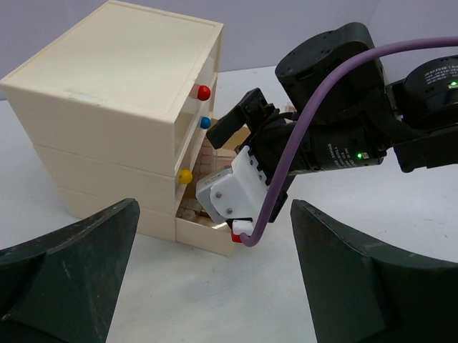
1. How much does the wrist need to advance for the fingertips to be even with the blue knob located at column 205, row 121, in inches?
10.1 in
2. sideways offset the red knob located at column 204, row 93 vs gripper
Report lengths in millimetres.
20 mm to the left
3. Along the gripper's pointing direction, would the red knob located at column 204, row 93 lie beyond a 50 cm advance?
No
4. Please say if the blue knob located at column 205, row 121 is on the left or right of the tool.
Left
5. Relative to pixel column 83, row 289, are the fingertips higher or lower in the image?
Higher
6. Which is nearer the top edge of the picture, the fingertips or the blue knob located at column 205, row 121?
The blue knob located at column 205, row 121
